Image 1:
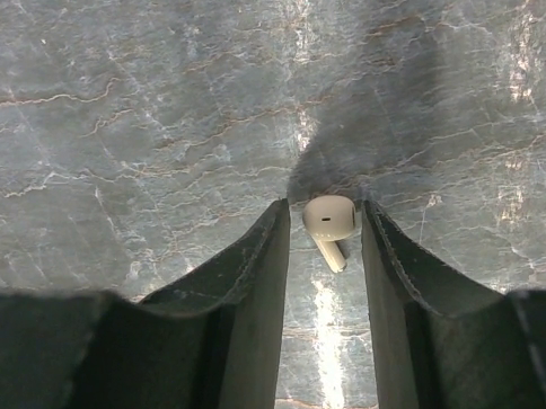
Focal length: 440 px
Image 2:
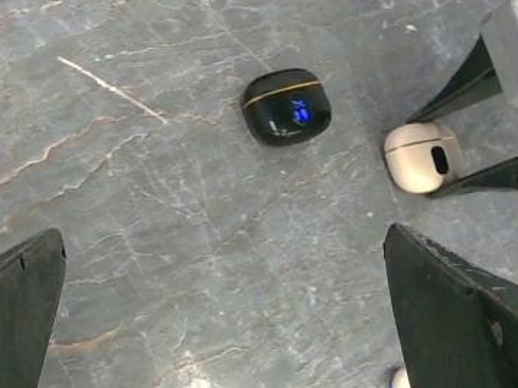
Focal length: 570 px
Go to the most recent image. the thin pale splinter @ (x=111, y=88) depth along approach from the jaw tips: 157 millimetres.
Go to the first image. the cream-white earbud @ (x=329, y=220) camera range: 143 millimetres.
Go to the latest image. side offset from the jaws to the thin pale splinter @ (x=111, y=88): 64 millimetres to the left.
